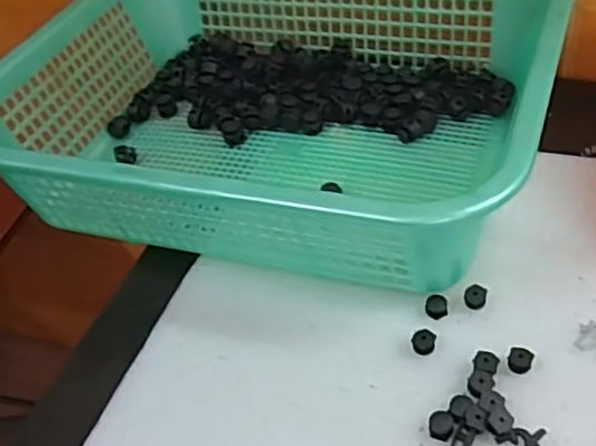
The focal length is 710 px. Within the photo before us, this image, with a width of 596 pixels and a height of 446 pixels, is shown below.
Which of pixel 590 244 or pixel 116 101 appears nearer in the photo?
pixel 590 244

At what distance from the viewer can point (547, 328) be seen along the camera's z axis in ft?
1.338

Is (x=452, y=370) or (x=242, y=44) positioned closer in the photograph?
(x=452, y=370)

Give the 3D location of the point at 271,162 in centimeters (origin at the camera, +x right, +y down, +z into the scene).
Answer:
(-2.0, -4.6, 54.7)

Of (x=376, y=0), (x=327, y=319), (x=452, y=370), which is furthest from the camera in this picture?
(x=376, y=0)

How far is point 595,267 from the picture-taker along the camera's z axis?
0.436m

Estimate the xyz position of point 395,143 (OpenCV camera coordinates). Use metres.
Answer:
(0.076, -0.061, 0.544)

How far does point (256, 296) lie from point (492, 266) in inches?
6.09

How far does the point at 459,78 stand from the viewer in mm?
570

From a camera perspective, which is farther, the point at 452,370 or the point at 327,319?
the point at 327,319

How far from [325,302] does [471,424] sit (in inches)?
5.05

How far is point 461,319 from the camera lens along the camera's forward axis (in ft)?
1.378

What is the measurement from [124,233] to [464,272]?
0.232 m

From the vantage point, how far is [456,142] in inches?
20.82

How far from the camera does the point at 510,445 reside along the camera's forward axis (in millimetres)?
360

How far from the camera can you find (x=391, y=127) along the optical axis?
54.7 centimetres

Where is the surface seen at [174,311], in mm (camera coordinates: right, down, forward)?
(-79, 58, 467)

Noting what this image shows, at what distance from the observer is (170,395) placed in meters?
0.422

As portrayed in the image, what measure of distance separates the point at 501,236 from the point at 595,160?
10.7 cm

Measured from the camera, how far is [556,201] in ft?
1.583

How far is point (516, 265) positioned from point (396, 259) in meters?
0.091

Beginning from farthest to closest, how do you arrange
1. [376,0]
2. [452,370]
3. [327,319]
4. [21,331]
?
[21,331] > [376,0] > [327,319] > [452,370]

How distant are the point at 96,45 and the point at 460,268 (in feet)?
1.190
